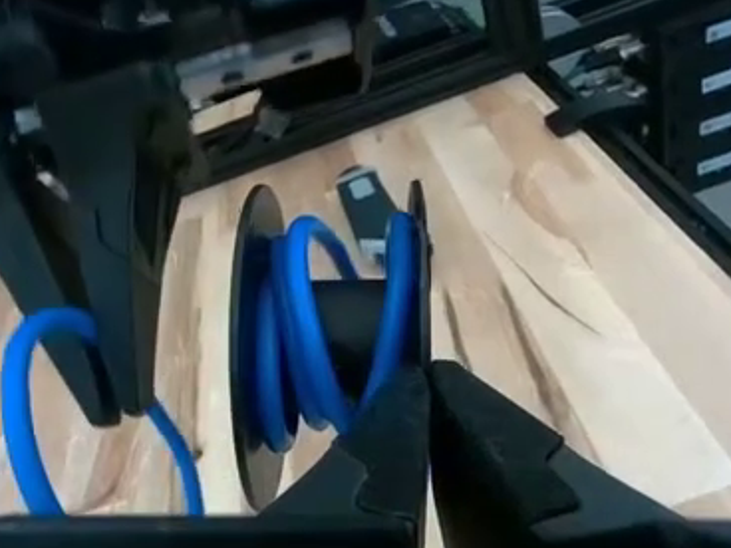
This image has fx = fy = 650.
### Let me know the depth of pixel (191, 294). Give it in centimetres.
about 44.3 cm

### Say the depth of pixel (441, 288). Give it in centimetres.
about 37.0 cm

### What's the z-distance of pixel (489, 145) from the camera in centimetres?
about 47.0 cm

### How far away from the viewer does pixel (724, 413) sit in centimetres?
about 25.9 cm

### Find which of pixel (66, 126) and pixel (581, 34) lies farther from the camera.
pixel (581, 34)

